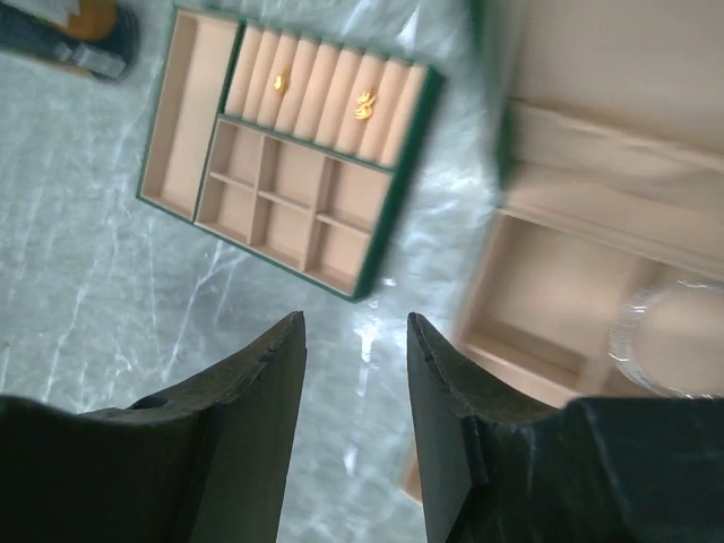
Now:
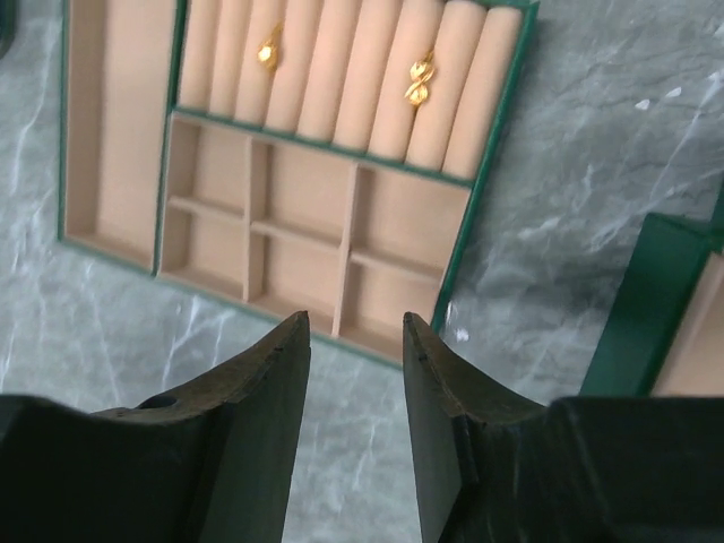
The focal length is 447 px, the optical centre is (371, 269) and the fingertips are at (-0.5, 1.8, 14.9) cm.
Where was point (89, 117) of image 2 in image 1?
[170, 119]
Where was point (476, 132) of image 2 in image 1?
[398, 139]
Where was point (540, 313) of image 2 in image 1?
[441, 269]
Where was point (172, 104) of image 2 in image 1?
[221, 111]
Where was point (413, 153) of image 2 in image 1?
[361, 150]
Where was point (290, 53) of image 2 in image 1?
[294, 84]
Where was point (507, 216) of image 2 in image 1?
[421, 199]
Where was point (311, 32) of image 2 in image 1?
[307, 72]
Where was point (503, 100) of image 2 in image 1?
[415, 120]
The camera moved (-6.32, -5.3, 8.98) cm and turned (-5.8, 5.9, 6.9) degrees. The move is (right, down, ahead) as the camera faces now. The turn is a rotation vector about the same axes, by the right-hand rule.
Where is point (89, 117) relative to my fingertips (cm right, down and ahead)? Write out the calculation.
Match in image 1: (170, 119)
Lens distortion: small
Without the rotation = (170, 119) rotated by (5.8, -5.9, -6.9) degrees = (81, 87)
Parallax in y = 87 - 117 = -30 px
Pixels from centre = 87 - 269 = -182 px
Depth = (focal length × move down - pixels from centre × move ahead) / parallax = (447 × (-5.3) - (-182) × 8.98) / (-30) = (-2369.1 - (-1634.36)) / (-30) = -734.74 / (-30) = 24.5 cm
Right of the camera ≈ -15.7 cm
Down from the camera ≈ -8.4 cm
Offset = (right, down, depth) - fingertips = (-15.7, -8.4, 24.5) - (-0.5, 1.8, 14.9) = (-15.2, -10.2, 9.6) cm
Is that point where the fingertips would close? no
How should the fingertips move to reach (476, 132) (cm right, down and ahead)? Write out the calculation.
Match in image 1: (398, 139)
Lens distortion: small
Without the rotation = (398, 139) rotated by (5.8, -5.9, -6.9) degrees = (333, 89)
Parallax in x = 333 - 476 = -143 px
Pixels from centre = 333 - 371 = -38 px
Depth = (focal length × move right - pixels from centre × move ahead) / parallax = (447 × (-6.32) - (-38) × 8.98) / (-143) = (-2825.04 - (-341.24)) / (-143) = -2483.8 / (-143) = 17.4 cm
Right of the camera = (x - centre x) × depth / focal length = (476 - 371) × 17.4 / 447 = 4.1 cm
Down from the camera = (y - centre y) × depth / focal length = (132 - 269) × 17.4 / 447 = -5.3 cm
Offset = (right, down, depth) - fingertips = (4.1, -5.3, 17.4) - (-0.5, 1.8, 14.9) = (4.6, -7.1, 2.5) cm
Is that point where the fingertips would close? no
